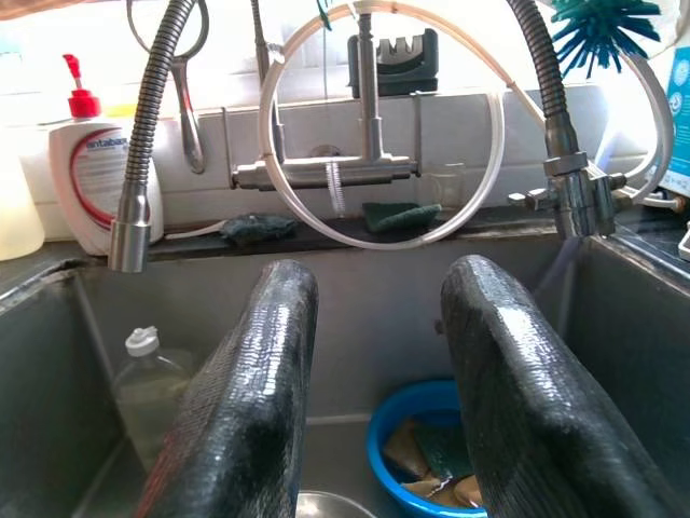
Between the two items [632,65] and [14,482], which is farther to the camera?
[14,482]

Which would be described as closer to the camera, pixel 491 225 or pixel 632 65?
pixel 632 65

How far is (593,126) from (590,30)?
7.73 inches

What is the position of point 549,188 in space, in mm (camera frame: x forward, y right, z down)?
(264, 125, -42)

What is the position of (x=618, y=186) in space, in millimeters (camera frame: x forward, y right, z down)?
(266, 170, -44)

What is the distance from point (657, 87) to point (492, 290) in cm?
29.2

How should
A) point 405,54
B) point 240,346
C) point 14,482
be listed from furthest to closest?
point 405,54 > point 14,482 > point 240,346

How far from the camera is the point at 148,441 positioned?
42.5 cm

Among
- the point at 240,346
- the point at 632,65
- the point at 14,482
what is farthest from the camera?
the point at 14,482

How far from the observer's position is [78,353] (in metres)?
0.426

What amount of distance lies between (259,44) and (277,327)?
14.75 inches

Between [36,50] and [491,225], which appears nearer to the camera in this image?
[491,225]

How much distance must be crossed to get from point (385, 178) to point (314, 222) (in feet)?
0.271

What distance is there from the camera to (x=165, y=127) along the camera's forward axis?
449 mm

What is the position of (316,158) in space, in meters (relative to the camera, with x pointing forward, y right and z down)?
(0.414, -0.032, -0.095)

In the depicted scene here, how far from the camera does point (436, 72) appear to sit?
42.9 centimetres

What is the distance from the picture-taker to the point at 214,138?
1.452 ft

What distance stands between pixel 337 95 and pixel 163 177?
0.207m

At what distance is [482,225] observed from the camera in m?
0.433

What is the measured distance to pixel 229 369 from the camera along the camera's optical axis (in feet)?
0.203

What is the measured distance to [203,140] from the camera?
0.450 m

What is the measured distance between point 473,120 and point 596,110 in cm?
11.9

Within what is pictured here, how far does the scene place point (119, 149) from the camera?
0.408 meters
